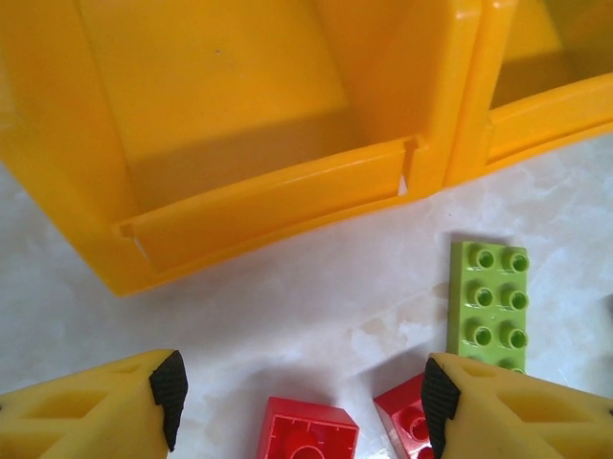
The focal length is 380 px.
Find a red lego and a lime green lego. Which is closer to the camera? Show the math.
Red lego: at (299, 429), depth ≈ 13.5 cm
Lime green lego: at (488, 276), depth ≈ 16.2 cm
Depths: 13.5 < 16.2
Answer: red lego
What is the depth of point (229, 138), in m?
0.159
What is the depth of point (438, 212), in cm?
17.3
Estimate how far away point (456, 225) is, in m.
0.173
